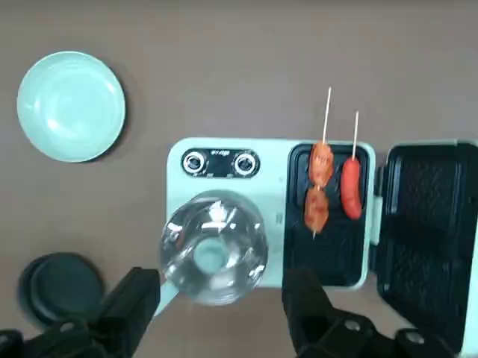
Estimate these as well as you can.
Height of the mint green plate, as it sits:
0.016 m.
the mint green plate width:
0.203 m.
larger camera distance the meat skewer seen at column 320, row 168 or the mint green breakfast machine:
The meat skewer.
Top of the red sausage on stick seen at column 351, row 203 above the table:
0.069 m.
